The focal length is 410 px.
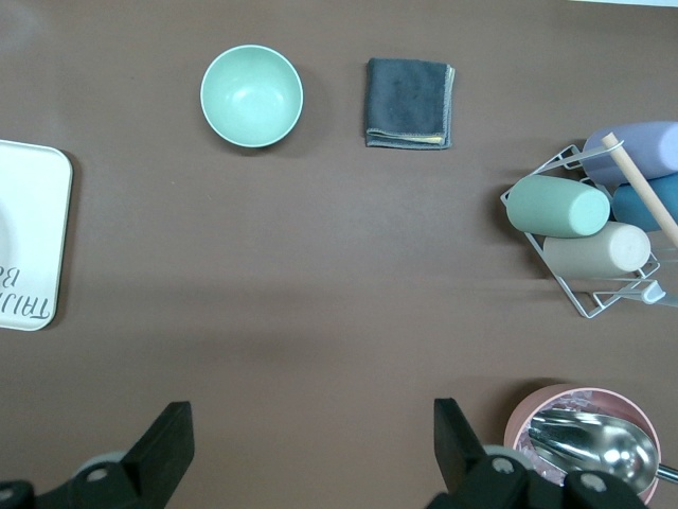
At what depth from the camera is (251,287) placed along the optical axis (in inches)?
23.64

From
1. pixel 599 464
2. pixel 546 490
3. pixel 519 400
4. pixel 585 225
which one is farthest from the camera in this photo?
pixel 519 400

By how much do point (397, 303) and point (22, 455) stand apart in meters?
0.598

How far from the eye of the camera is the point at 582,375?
0.616 metres

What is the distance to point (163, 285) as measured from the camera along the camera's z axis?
1.961 ft

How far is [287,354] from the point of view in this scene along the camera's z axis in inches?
23.83

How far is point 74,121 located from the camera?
587mm

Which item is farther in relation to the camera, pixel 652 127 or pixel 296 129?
pixel 296 129

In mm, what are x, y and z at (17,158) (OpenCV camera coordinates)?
(-466, -140, 584)

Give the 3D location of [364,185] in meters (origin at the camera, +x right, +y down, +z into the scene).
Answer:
(0.034, -0.104, 0.599)

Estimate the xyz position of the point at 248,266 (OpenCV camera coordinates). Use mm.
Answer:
(-136, 15, 599)

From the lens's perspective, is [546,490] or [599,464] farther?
[599,464]

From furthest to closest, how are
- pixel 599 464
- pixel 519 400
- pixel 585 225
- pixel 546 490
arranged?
pixel 519 400
pixel 599 464
pixel 585 225
pixel 546 490

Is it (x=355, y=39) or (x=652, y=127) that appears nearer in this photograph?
(x=652, y=127)

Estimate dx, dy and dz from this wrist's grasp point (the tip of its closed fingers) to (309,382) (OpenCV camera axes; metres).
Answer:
(-0.036, 0.127, 0.444)

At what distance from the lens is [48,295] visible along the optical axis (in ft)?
1.940

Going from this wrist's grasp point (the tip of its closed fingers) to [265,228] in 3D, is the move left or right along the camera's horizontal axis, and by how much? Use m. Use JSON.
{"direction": "left", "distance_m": 0.100}

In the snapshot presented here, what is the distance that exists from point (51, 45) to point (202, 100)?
0.254m

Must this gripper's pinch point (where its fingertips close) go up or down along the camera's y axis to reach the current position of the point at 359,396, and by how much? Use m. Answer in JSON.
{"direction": "down", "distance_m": 0.148}

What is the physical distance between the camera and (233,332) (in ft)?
1.976

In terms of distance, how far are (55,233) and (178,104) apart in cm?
25.9

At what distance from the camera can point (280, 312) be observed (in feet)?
1.978

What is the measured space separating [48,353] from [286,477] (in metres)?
0.397

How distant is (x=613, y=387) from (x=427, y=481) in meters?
0.318

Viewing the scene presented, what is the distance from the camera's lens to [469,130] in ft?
1.967

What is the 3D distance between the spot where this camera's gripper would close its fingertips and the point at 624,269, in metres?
0.446

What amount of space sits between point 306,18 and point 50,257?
0.508 m
